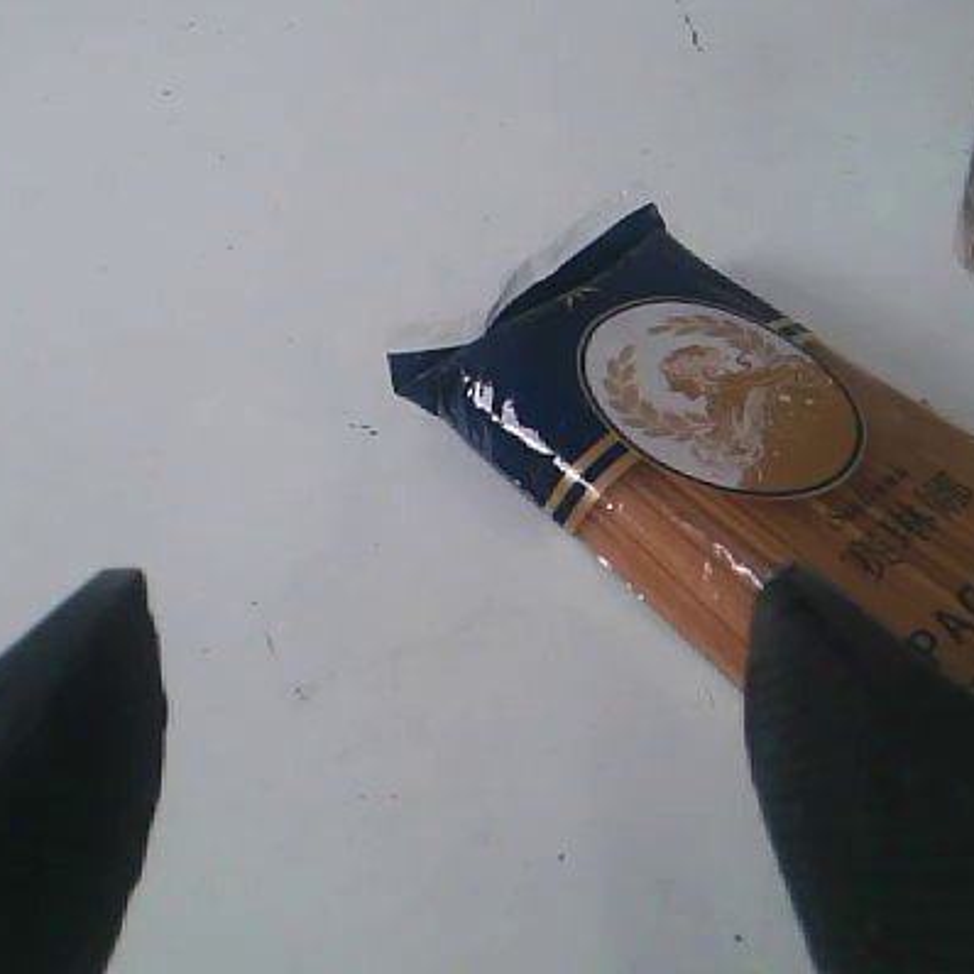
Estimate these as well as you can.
To grab the small packet, do I steer left or right? Use a full sentence. In the photo, the small packet is found to the right of the gripper.
tcp to the small packet along the approach axis, how far
Use a full sentence. Along where the gripper points, the separation between its tips and the small packet is 0.153 m.
